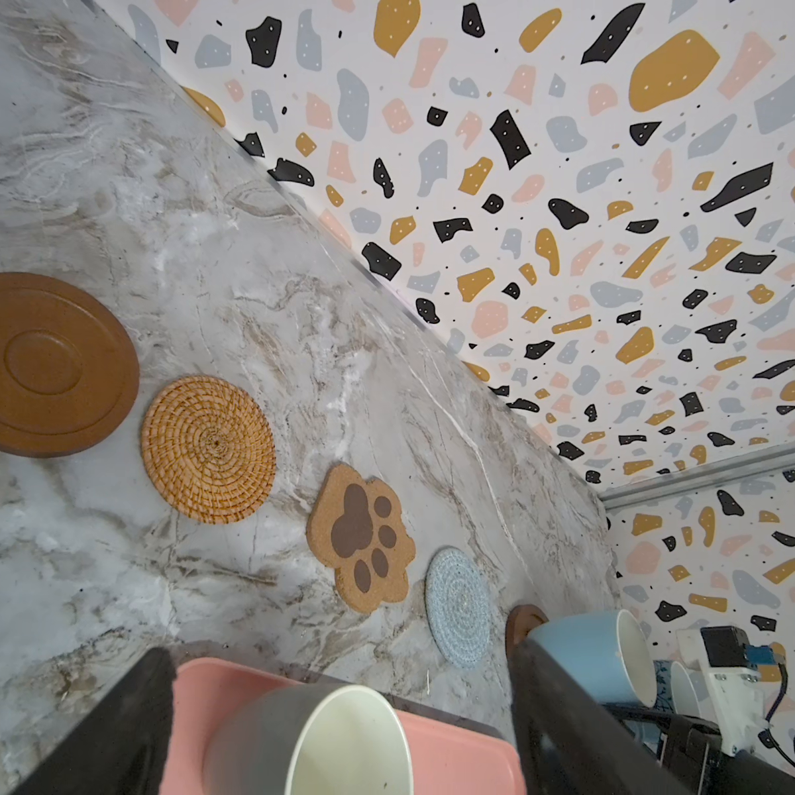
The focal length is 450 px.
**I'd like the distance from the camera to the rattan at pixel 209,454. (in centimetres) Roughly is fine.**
Approximately 33 cm.

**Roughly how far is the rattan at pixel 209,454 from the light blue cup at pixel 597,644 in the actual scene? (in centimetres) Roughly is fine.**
Approximately 41 cm.

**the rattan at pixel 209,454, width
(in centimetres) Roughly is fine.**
Approximately 10 cm.

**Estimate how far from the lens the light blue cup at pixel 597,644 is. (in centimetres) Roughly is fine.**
Approximately 44 cm.

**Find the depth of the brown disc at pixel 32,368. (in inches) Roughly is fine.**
Approximately 10 in.

